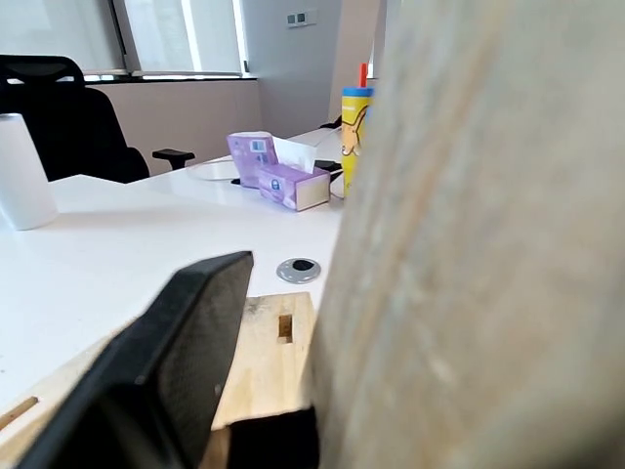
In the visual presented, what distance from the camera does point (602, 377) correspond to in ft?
0.219

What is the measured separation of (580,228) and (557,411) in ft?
0.144

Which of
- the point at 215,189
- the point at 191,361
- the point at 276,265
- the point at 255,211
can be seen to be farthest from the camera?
the point at 215,189

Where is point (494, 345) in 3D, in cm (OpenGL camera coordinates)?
(4.5, -2.5, -7.5)

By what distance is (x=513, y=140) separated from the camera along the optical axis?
0.235ft

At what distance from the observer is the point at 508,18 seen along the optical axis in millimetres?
70

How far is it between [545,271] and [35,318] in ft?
1.377

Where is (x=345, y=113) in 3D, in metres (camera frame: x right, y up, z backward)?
(0.047, 0.228, -0.501)

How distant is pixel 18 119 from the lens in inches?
16.95

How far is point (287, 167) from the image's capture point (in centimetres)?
58.9

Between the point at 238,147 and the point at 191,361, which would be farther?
the point at 238,147

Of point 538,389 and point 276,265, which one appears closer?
point 538,389

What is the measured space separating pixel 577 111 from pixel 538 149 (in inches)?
0.40

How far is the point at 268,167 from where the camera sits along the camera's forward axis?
1.968 feet

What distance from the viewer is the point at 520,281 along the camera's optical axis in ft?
0.237

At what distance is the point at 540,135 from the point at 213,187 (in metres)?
0.695

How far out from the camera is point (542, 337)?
0.071 m

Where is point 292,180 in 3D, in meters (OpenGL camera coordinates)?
(-0.046, 0.125, -0.538)

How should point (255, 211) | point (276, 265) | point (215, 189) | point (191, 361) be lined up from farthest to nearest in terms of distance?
point (215, 189) > point (255, 211) > point (276, 265) > point (191, 361)

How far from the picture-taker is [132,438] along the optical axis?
54mm

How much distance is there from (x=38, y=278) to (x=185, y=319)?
440 mm

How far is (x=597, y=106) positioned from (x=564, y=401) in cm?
6.7

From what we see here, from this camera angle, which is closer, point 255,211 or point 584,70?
point 584,70
